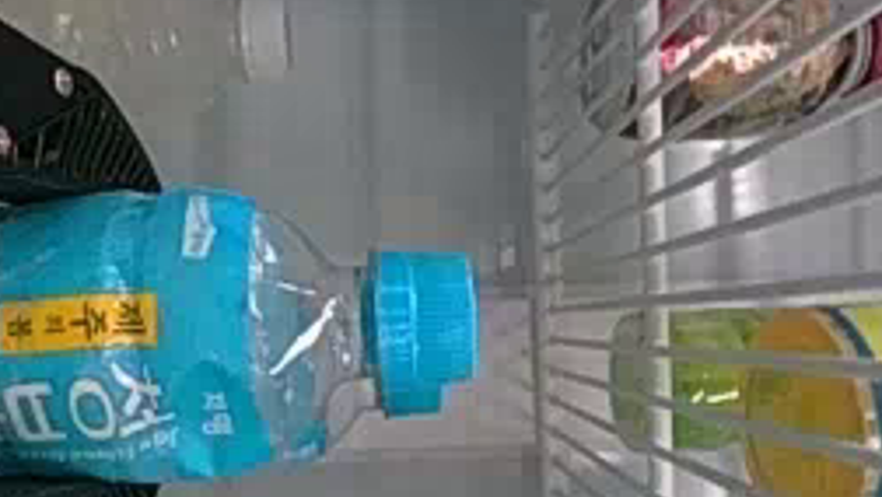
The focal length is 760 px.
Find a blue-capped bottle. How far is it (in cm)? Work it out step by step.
Position in the image: (75, 337)
Edge pixels: (121, 195), (128, 482)
Size in the image = √((128 - 121)² + (482 - 195)²) = 287 px
Real size ≈ 6.0 cm
Depth = focal length · real size / size in the image = 760 · 6.0 / 287 = 15.9 cm
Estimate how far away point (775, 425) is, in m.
0.18
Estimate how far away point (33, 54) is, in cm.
14.2
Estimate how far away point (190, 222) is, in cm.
15.4
